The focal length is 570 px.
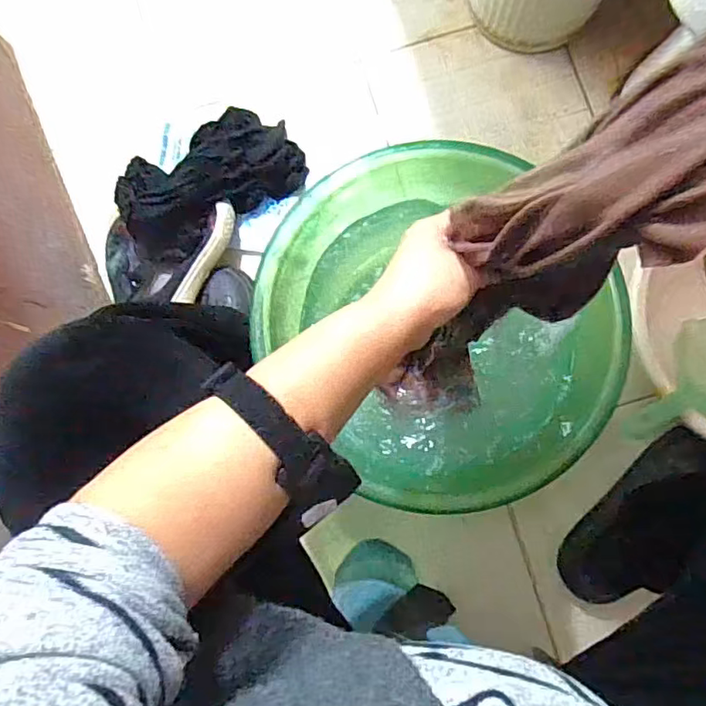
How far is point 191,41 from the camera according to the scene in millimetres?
884

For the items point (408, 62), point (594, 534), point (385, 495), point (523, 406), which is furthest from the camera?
point (408, 62)

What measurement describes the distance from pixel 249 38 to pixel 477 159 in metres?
0.508

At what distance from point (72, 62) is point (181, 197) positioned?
33.9cm

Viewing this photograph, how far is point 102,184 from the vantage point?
825 millimetres

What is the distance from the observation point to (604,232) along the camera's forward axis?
0.210 meters

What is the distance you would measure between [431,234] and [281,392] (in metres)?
0.152

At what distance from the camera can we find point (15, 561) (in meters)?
0.235

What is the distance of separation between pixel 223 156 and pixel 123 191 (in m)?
0.142

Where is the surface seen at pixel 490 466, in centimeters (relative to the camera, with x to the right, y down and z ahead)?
(14.6, 12.0, 60.1)

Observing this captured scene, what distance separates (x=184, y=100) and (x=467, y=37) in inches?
17.30

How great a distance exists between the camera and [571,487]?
0.746 m

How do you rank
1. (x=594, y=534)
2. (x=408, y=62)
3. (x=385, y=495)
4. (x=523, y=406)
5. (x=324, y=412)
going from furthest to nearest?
(x=408, y=62) > (x=594, y=534) > (x=523, y=406) > (x=385, y=495) > (x=324, y=412)

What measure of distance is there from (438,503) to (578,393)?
19.5cm

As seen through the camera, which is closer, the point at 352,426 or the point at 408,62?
the point at 352,426

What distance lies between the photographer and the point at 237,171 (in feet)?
2.549

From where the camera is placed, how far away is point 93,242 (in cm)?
81.9

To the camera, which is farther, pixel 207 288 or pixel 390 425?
pixel 207 288

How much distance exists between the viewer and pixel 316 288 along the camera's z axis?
2.138 feet

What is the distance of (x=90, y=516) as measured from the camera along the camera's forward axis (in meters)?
0.257

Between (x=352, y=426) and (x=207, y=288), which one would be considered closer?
(x=352, y=426)

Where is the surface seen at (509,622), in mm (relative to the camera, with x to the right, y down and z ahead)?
(204, 353, 743)

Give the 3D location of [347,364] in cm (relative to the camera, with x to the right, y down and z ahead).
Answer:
(-0.3, 0.7, 32.3)
